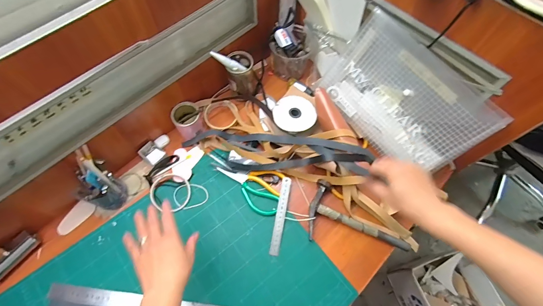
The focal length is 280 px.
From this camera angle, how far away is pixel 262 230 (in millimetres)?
619

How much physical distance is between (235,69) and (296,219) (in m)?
0.368

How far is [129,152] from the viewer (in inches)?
26.24

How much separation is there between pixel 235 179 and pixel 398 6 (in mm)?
486

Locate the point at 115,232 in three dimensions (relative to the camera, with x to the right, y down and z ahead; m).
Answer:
(-0.337, 0.172, 0.613)

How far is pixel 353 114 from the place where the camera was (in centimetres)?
68.1

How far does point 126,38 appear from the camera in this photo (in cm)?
46.2

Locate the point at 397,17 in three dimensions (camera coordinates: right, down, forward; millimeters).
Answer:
(241, -260, 544)

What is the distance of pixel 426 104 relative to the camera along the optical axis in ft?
1.890

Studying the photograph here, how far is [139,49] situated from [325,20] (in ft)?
1.363

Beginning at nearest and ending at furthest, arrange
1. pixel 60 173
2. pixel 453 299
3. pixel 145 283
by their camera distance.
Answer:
pixel 145 283, pixel 60 173, pixel 453 299

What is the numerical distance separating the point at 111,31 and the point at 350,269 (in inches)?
24.24

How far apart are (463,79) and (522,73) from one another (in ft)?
0.268

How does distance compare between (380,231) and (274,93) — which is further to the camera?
(274,93)

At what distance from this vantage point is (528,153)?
3.165ft

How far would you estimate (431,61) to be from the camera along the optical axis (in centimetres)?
54.2

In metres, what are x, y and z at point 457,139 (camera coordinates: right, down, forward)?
(0.374, -0.027, 0.571)

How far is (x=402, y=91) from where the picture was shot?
593 mm

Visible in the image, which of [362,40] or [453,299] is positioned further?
[453,299]

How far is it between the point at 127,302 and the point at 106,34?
0.491 meters

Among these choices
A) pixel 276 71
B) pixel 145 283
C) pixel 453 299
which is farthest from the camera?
pixel 453 299

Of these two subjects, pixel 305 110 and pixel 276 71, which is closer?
pixel 305 110

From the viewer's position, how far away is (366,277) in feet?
1.949
